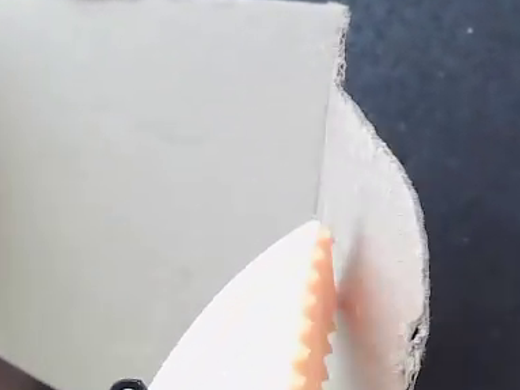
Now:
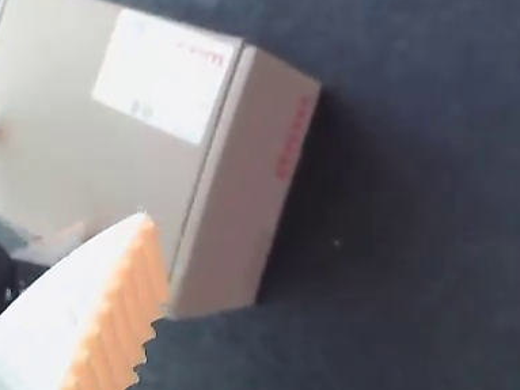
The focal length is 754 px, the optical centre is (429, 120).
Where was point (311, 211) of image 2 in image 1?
out of view
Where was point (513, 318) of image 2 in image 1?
out of view
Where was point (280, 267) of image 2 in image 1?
out of view
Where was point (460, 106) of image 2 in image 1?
out of view
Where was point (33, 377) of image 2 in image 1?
on the gripper
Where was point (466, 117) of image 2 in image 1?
out of view
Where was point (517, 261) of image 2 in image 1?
out of view
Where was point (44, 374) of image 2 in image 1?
on the gripper
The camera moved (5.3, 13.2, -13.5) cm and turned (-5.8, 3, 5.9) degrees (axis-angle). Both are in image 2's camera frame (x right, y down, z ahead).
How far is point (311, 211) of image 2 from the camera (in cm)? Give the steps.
Same point in image 1: out of view, so can't triangulate
Depth ~ 38.8 cm
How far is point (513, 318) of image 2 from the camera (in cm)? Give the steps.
Same point in image 1: out of view, so can't triangulate
Depth ~ 35.7 cm
